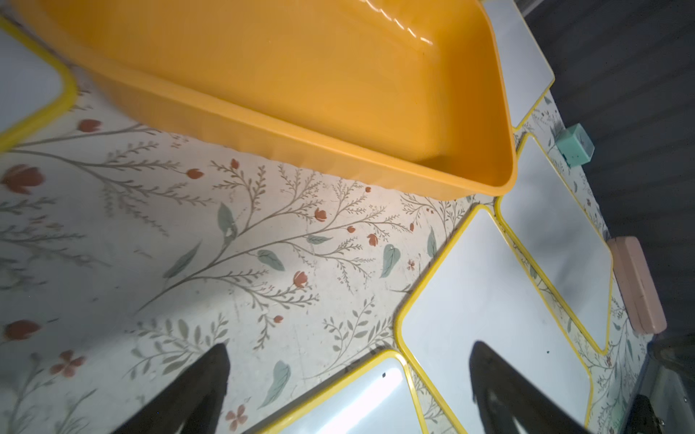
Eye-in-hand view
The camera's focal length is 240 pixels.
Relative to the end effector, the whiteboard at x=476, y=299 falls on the right.
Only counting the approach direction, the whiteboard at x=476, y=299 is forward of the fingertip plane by 14.6 centimetres.
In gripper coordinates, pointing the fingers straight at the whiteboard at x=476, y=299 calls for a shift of 14.8 centimetres to the right and 11.6 centimetres down.
